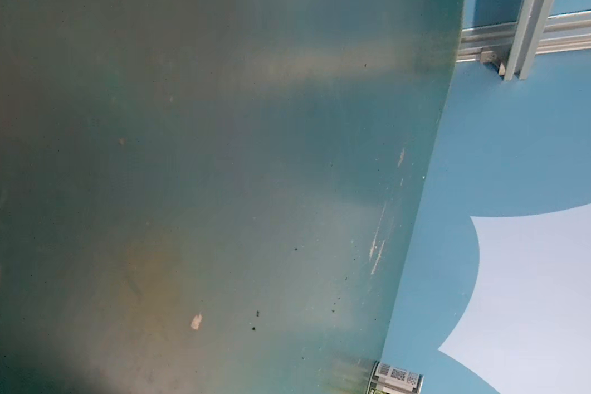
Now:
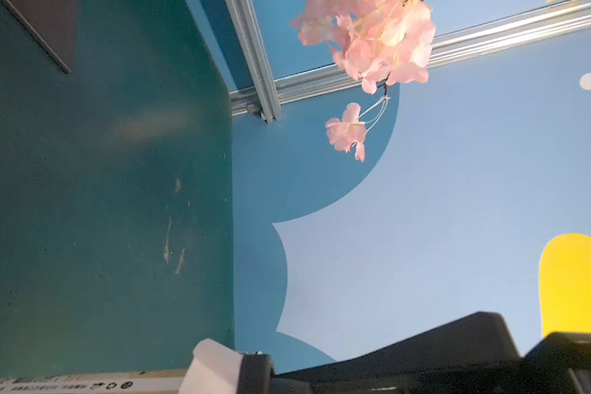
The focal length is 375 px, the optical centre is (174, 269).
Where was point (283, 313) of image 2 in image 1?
[454, 331]
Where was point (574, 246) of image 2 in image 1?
out of view
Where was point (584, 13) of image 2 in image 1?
out of view
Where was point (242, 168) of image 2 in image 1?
[446, 136]
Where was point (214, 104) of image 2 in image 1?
[450, 45]
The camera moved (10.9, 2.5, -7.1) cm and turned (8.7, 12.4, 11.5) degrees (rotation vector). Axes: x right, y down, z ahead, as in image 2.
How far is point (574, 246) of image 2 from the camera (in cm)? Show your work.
Same point in image 1: out of view, so can't triangulate
Depth by eye ~ 56.2 cm
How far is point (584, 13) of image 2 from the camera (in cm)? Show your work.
Same point in image 1: out of view, so can't triangulate
Depth by eye ~ 58.8 cm
